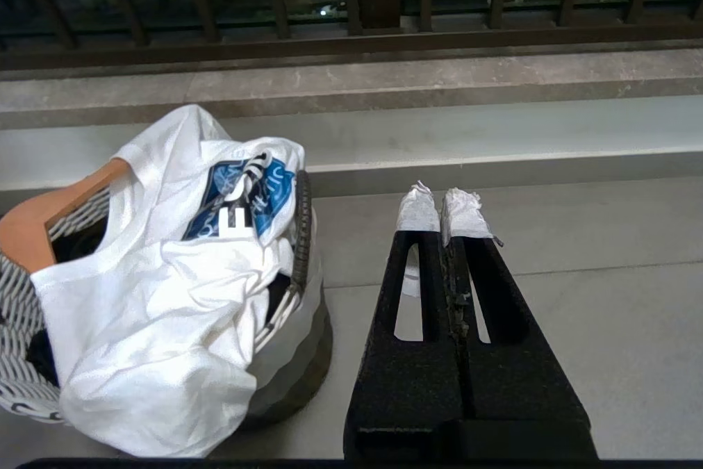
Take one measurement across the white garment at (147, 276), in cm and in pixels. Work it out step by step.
True size: about 22.6 cm
Endpoints: (65, 262), (267, 298)
Size in pixels = sqrt((267 - 65)^2 + (298 - 262)^2) = 205 px
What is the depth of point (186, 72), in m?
0.848
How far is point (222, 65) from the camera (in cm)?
84.5
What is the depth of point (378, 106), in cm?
82.8
